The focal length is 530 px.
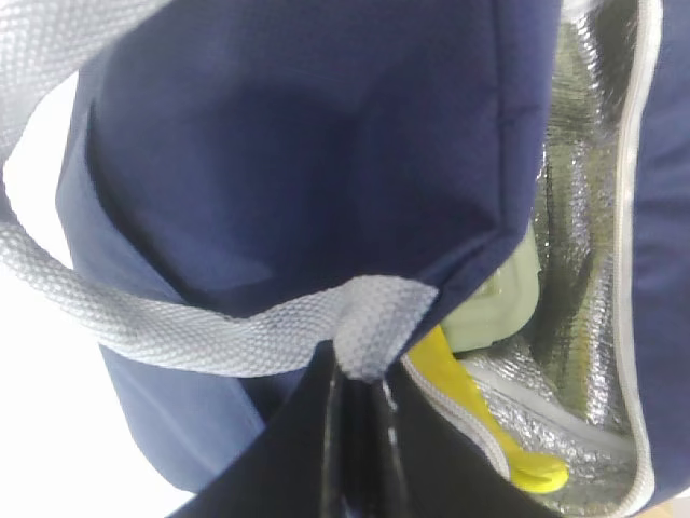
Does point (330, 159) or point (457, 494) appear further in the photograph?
point (330, 159)

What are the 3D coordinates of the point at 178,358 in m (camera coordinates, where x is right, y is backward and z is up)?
(-0.038, -0.121, -0.027)

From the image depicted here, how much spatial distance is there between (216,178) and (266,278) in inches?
1.12

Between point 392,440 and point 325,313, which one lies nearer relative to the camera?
point 392,440

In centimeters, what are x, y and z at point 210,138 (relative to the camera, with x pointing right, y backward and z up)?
(-3.3, -13.2, 2.5)

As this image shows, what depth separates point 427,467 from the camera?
0.071 meters

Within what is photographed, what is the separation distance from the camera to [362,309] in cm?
10.9

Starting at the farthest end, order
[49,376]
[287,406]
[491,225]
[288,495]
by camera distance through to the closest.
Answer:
[49,376], [491,225], [287,406], [288,495]

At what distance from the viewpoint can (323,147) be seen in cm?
13.0

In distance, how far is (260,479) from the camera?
6.8 centimetres

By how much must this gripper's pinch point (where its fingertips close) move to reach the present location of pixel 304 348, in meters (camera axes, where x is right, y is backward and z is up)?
(-0.011, 0.000, 0.007)

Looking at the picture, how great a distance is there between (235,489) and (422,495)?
0.89 inches

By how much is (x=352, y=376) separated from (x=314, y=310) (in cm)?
2.5

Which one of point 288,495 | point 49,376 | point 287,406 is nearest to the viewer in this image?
point 288,495

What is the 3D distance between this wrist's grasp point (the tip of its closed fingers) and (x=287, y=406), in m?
0.035

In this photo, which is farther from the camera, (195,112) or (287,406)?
(195,112)

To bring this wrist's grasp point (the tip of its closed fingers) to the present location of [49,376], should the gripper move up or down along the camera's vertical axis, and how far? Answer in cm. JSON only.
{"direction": "down", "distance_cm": 3.5}

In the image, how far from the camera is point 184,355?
0.399 ft

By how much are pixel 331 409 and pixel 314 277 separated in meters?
0.051

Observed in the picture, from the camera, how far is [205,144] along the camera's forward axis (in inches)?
5.20

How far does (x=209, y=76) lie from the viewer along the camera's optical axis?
12.7 centimetres

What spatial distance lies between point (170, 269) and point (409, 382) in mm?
76

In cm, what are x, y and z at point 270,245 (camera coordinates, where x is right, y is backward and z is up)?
(-1.9, -13.5, -0.1)

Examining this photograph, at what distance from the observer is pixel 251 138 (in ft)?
0.428

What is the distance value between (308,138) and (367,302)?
4.5cm

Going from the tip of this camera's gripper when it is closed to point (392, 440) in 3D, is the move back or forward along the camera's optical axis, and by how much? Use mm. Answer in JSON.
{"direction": "back", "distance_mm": 42}

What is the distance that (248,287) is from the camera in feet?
0.452
